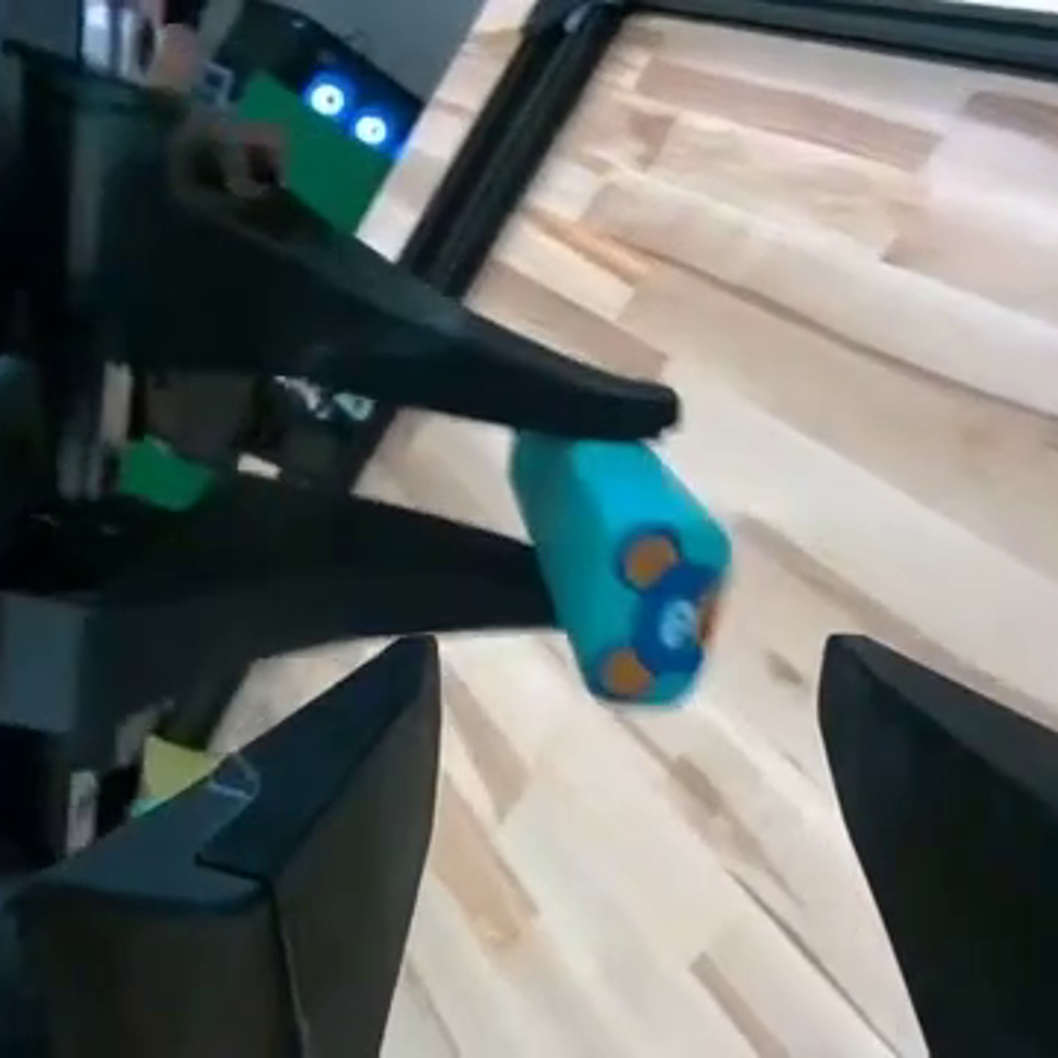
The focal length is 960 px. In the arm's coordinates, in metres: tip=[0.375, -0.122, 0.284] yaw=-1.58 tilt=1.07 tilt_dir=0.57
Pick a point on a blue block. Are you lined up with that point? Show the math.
Blue block: at (630, 539)
Going straight down, the gripper lands at: (682, 692)
Gap right in the picture ≈ 0.001 m
Gap up in the picture ≈ 0.016 m
Picture right, in the arm's axes = (cos(yaw), sin(yaw)) = (cos(-1.58), sin(-1.58)) = (-0.009, -1.000)
Picture up, in the arm's axes = (-sin(yaw), cos(yaw)) = (1.000, -0.009)
Move = gap right * picture right + gap up * picture up = 0.001 * (-0.009, -1.000) + 0.016 * (1.000, -0.009) = (0.016, -0.001) m
Target = tip + move = (0.375, -0.122) + (0.016, -0.001) = (0.391, -0.123) m
Length of the move = sqrt(0.016^2 + (-0.001)^2) = 0.016 m
Lined up (within 0.02 m)? 0.016 < 0.02, so yes
